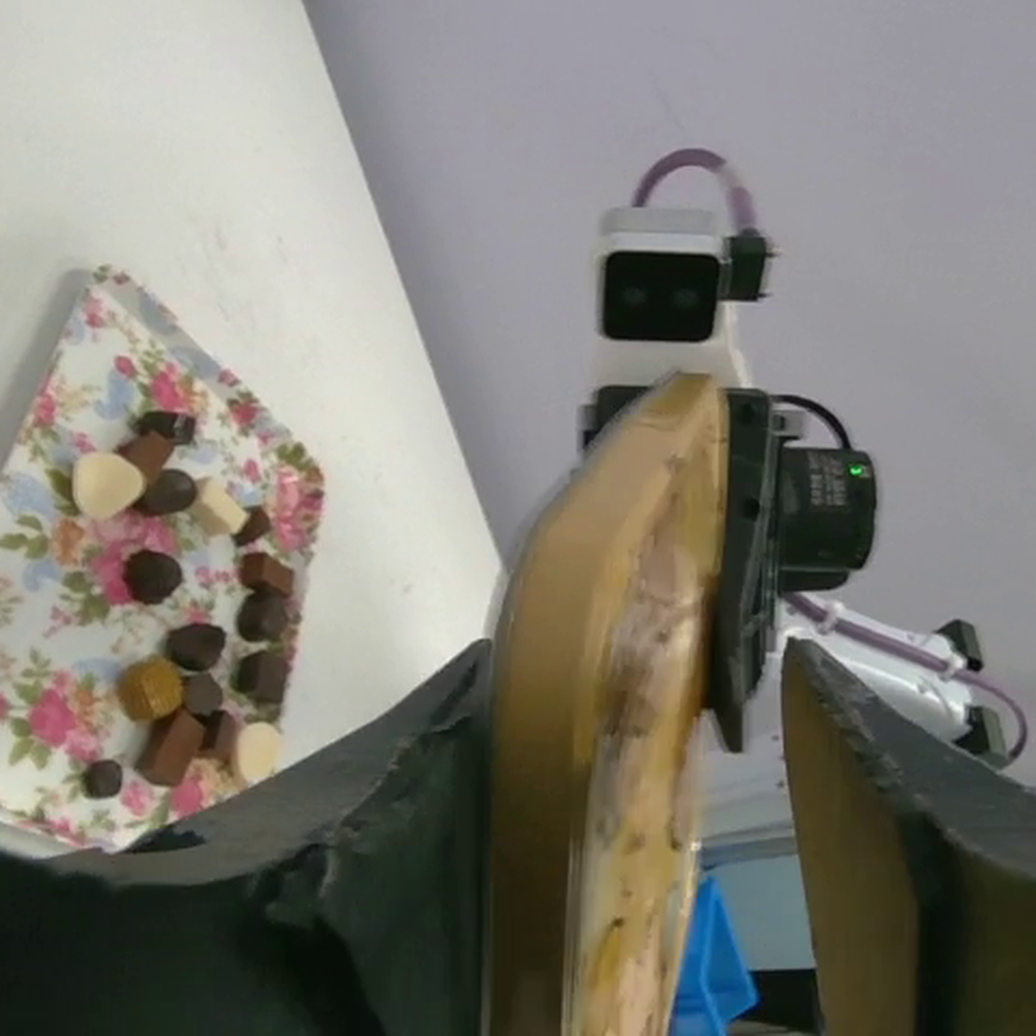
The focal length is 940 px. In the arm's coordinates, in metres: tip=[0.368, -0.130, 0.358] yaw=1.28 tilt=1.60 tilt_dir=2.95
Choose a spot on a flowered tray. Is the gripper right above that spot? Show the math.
Flowered tray: at (14, 717)
Spot straight below the gripper: (647, 642)
Error right in the image ≈ 0.118 m (as if seen from straight overhead; perspective puts the point's pixel left of the landing spot)
Error up in the image ≈ 0.138 m (as if seen from straight overhead; perspective puts the point's pixel below the landing spot)
Image right, in the arm's axes = (cos(yaw), sin(yaw)) = (cos(1.28), sin(1.28)) = (0.287, 0.958)
Image up, in the arm's axes = (-sin(yaw), cos(yaw)) = (-0.958, 0.287)
Move = error right × image right + error up × image up = 0.118 × (0.287, 0.958) + 0.138 × (-0.958, 0.287) = (-0.098, 0.153) m
Target = tip + move = (0.368, -0.130) + (-0.098, 0.153) = (0.270, 0.023) m
Length of the move = √((-0.098)² + 0.153²) = 0.182 m
Lined up (within 0.02 m)? 0.182 ≥ 0.02, so no
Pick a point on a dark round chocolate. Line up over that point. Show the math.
Dark round chocolate: at (171, 495)
Spot straight below the gripper: (647, 642)
Error right in the image ≈ 0.119 m (as if seen from straight overhead; perspective puts the point's pixel left of the landing spot)
Error up in the image ≈ 0.276 m
Image right, in the arm's axes = (cos(yaw), sin(yaw)) = (cos(1.28), sin(1.28)) = (0.287, 0.958)
Image up, in the arm's axes = (-sin(yaw), cos(yaw)) = (-0.958, 0.287)
Move = error right × image right + error up × image up = 0.119 × (0.287, 0.958) + 0.276 × (-0.958, 0.287) = (-0.230, 0.193) m
Target = tip + move = (0.368, -0.130) + (-0.230, 0.193) = (0.138, 0.063) m
Length of the move = √((-0.230)² + 0.193²) = 0.300 m
Lined up already (within 0.02 m)? 0.300 ≥ 0.02, so no
